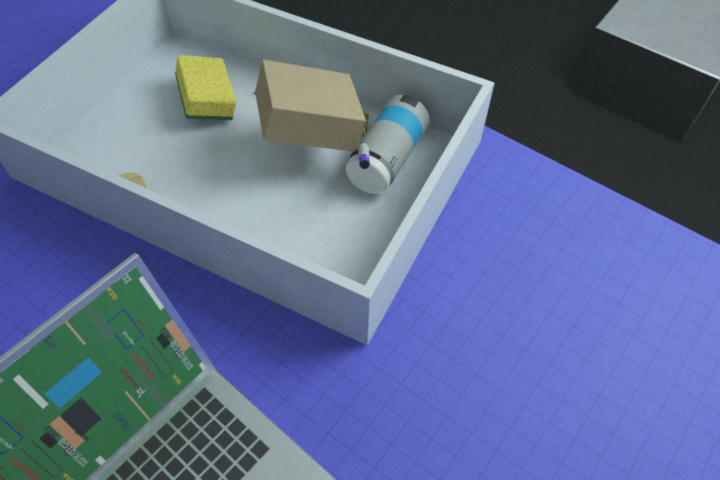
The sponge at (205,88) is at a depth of 996 mm.
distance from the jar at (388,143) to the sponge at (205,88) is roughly 310 mm
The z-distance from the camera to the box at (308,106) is 863 mm.
